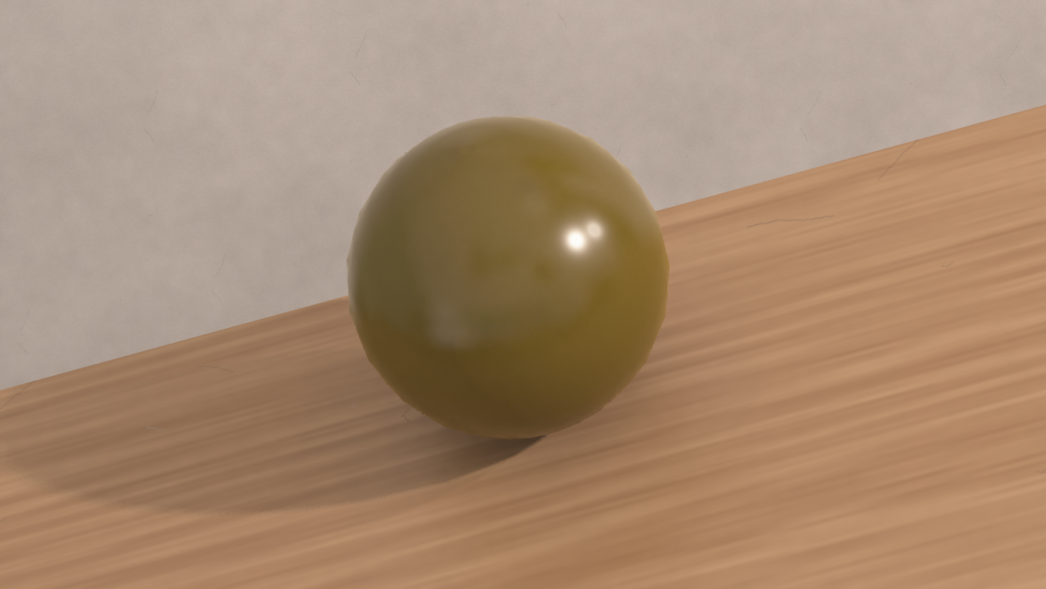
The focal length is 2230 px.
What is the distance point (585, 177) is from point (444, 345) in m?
0.037

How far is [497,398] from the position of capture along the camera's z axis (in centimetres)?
37.4

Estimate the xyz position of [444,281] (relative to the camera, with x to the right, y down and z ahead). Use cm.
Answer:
(-1.3, -0.2, 36.7)

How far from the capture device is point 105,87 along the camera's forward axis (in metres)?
0.711

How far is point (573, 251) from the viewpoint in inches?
14.47

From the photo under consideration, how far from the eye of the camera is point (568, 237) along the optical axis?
0.368m

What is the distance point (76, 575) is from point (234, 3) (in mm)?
328

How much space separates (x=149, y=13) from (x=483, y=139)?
13.52 inches

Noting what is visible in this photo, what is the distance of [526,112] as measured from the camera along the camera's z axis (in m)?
0.739

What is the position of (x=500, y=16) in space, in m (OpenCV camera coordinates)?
(-0.007, -0.089, 0.715)

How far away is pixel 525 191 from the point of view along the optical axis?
1.210 feet

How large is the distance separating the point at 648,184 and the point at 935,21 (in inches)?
4.34

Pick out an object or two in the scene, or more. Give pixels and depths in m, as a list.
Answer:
- ball (507,277): 0.365 m

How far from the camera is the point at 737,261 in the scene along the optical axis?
42.7 centimetres

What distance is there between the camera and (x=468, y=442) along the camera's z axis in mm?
406

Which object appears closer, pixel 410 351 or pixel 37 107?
pixel 410 351

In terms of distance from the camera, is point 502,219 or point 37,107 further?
point 37,107
